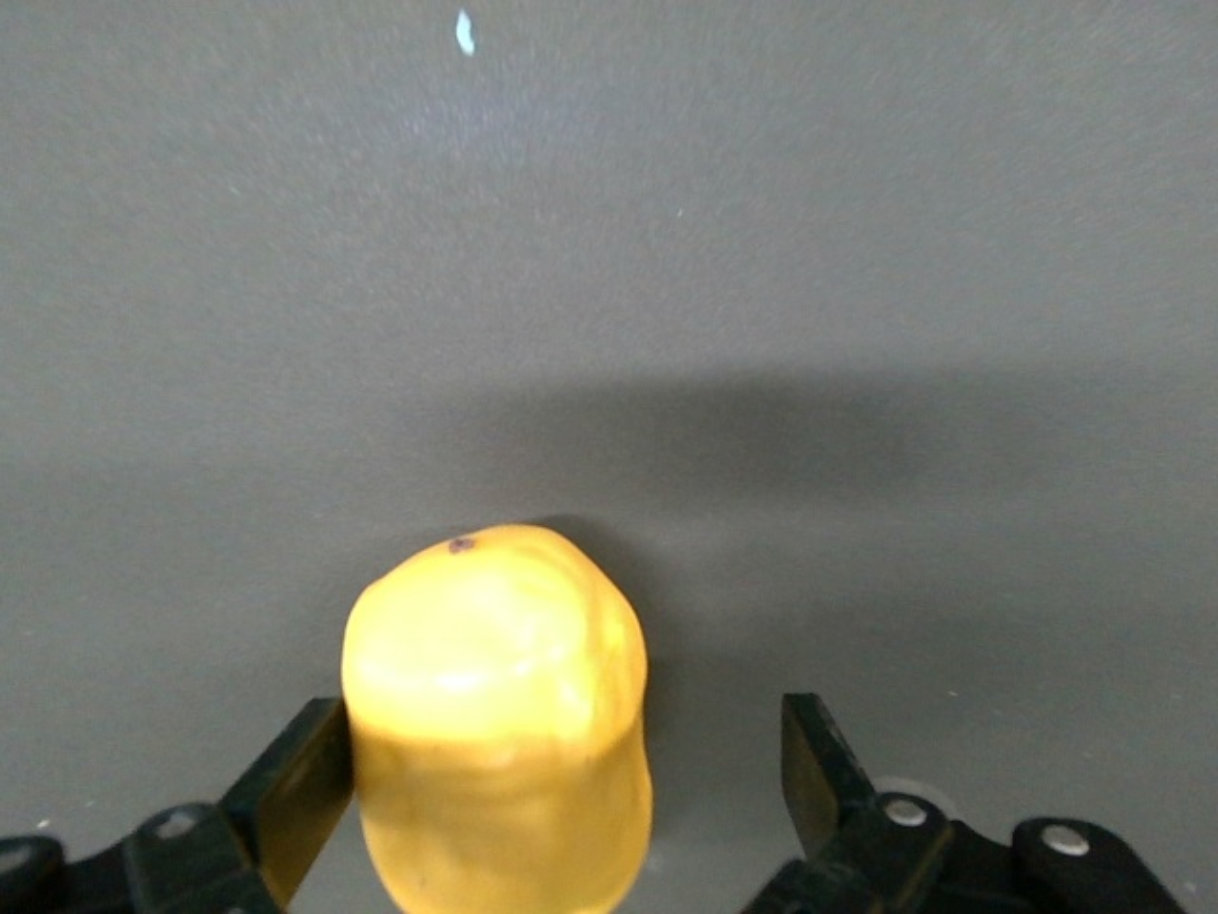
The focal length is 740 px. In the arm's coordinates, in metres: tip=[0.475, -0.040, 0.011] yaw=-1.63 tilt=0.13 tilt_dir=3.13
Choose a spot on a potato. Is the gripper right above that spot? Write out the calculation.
Potato: pixel (501, 715)
Going straight down, the gripper lands at: (568, 744)
Error right in the picture ≈ -0.009 m
Error up in the picture ≈ 0.024 m
Picture right, in the arm's axes = (cos(yaw), sin(yaw)) = (cos(-1.63), sin(-1.63)) = (-0.059, -0.998)
Picture up, in the arm's axes = (-sin(yaw), cos(yaw)) = (0.998, -0.059)
Move = error right × picture right + error up × picture up = -0.009 × (-0.059, -0.998) + 0.024 × (0.998, -0.059) = (0.024, 0.008) m
Goal = tip + move = (0.475, -0.040) + (0.024, 0.008) = (0.499, -0.032) m
Length of the move = √(0.024² + 0.008²) = 0.025 m
Lined up (within 0.02 m)? 0.025 ≥ 0.02, so no
